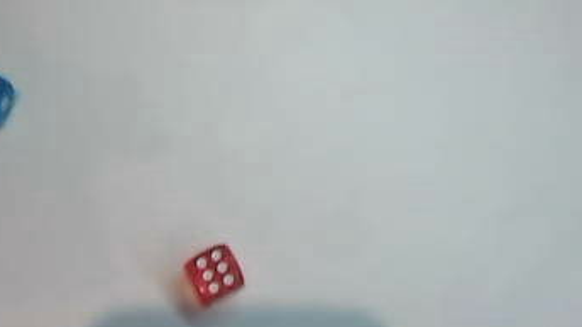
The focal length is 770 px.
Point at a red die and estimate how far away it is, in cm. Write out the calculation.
Position in the image: (210, 275)
Edges: (201, 251), (224, 298)
Size in the image = sqrt((224 - 201)^2 + (298 - 251)^2) = 52 px
Physical size: about 1.2 cm
Depth = focal length * physical size / size in the image = 770 * 1.2 / 52 = 17.8 cm
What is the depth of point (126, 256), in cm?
19.4
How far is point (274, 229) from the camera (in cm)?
20.3
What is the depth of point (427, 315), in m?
0.199
